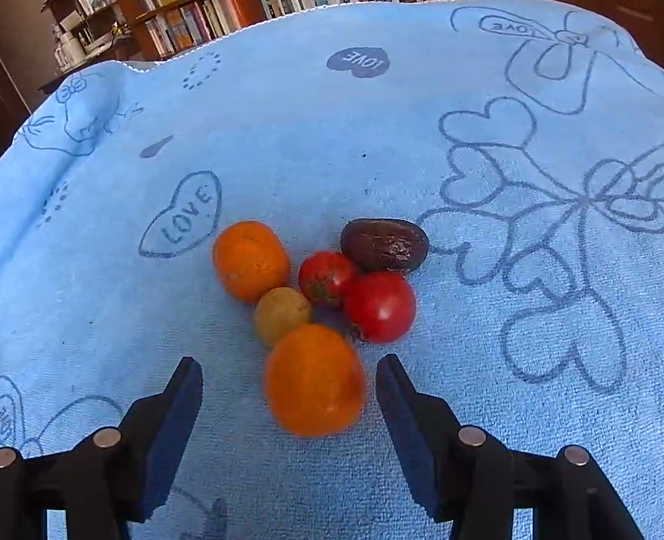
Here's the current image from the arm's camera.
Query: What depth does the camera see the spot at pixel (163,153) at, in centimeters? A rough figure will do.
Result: It's about 30 cm away.
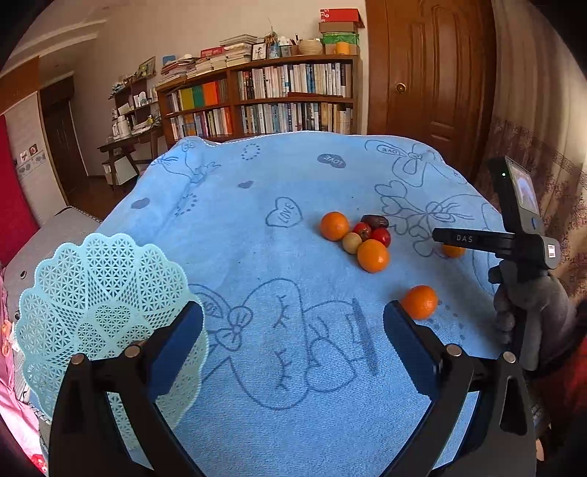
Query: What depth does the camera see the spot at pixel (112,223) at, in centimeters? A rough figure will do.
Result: It's about 27 cm away.
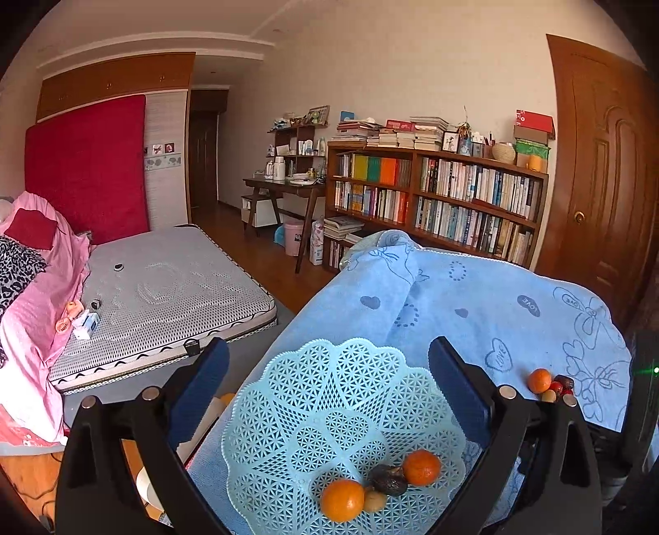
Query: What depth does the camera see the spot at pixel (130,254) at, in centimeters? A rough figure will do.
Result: It's about 142 cm away.
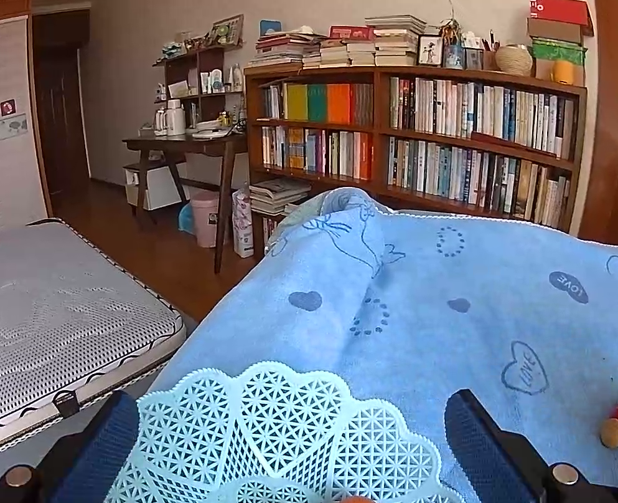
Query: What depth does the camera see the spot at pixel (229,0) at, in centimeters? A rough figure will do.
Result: It's about 215 cm away.
